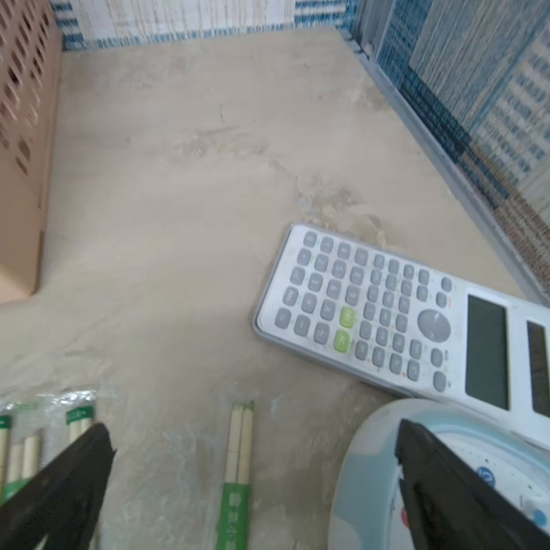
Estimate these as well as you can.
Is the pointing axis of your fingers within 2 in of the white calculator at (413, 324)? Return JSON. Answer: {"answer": false}
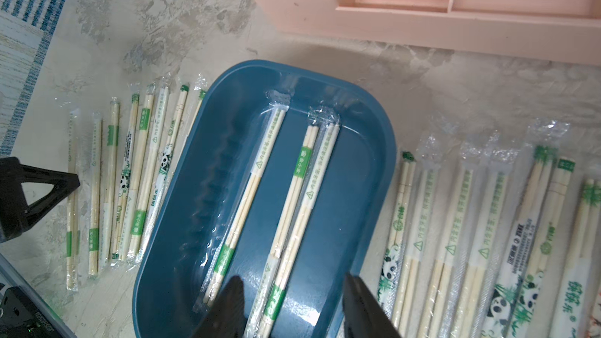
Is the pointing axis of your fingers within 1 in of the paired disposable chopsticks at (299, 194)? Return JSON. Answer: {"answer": false}
